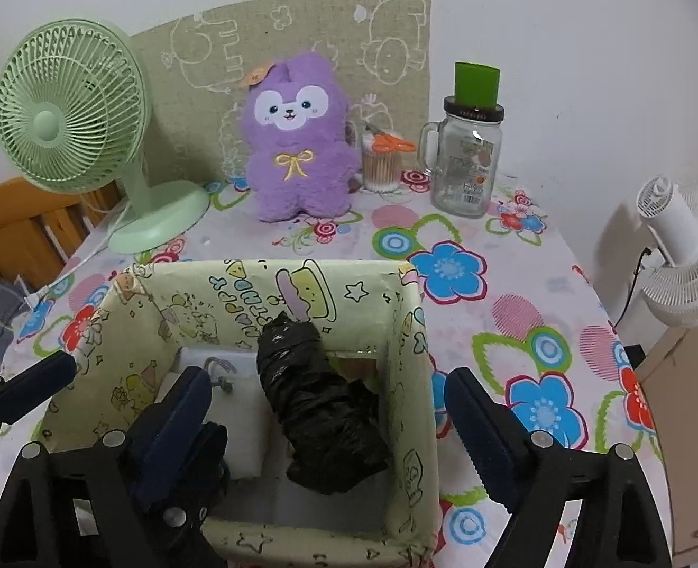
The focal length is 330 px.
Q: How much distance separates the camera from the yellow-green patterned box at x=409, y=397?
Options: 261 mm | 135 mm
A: 135 mm
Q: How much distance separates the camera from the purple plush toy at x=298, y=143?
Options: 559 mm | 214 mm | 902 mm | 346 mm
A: 346 mm
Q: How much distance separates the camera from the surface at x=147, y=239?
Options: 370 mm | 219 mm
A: 370 mm
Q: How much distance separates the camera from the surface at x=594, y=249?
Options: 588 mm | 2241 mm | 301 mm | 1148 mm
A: 588 mm
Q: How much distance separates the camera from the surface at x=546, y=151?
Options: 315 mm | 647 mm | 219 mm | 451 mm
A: 451 mm
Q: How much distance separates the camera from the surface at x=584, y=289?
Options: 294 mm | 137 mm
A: 294 mm
